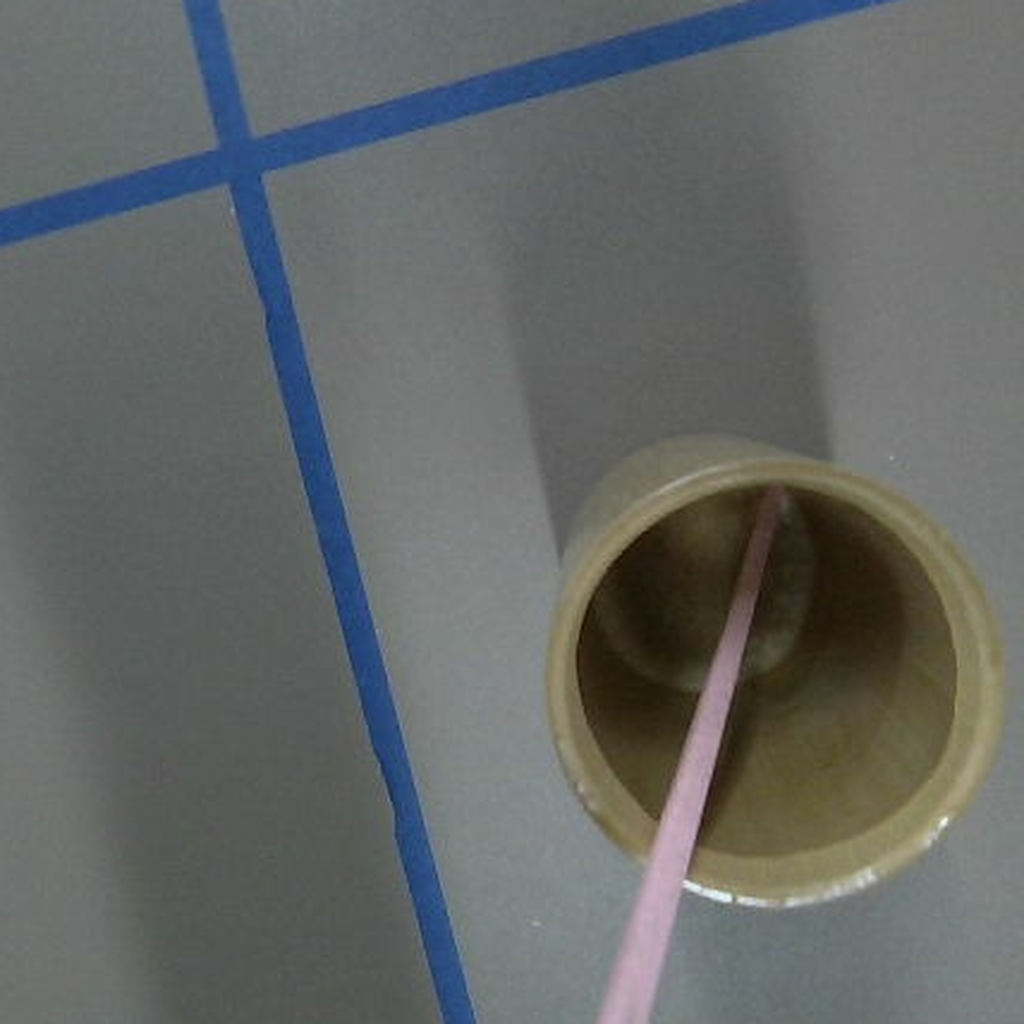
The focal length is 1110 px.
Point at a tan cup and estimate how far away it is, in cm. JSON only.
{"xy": [867, 706], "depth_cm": 24.6}
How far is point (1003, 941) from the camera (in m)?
0.329
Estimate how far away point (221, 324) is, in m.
0.324
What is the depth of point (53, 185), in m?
0.322
